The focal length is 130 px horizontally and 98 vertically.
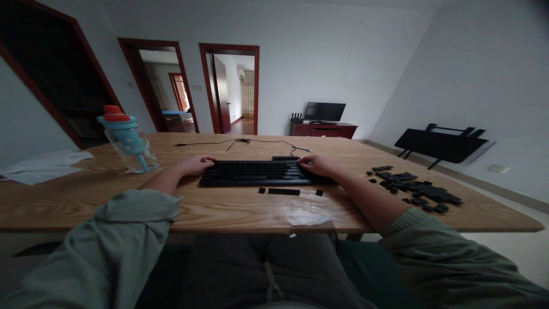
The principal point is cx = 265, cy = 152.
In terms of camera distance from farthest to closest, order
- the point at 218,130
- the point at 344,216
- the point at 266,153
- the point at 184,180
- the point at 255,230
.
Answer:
the point at 218,130 → the point at 266,153 → the point at 184,180 → the point at 344,216 → the point at 255,230

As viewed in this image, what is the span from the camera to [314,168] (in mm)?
377

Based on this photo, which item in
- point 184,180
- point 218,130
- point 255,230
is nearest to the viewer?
point 255,230

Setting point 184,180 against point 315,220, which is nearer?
point 315,220

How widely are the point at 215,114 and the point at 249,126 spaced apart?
353.5 cm

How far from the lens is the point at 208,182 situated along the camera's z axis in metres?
0.368

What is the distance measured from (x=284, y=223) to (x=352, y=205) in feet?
0.590

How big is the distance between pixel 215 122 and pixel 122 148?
8.401 feet

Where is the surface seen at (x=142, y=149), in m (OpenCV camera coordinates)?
(-0.363, -0.013, 0.391)

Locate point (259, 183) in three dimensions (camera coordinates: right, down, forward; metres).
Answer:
(-0.019, 0.117, 0.376)

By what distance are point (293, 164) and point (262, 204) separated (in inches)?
8.48

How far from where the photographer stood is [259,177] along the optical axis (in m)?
0.391

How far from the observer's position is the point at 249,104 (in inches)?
246.58

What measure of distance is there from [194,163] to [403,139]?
123.06 inches

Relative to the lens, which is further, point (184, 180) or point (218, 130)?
point (218, 130)

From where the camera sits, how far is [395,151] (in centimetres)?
233.7

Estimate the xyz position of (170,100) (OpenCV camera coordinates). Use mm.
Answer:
(-4116, -2966, 5688)

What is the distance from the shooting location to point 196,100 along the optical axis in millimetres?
2362

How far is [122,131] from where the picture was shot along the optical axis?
345 millimetres

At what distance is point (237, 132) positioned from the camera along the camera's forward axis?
16.389 feet

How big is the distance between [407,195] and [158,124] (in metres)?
3.723

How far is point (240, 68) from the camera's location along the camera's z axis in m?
4.366
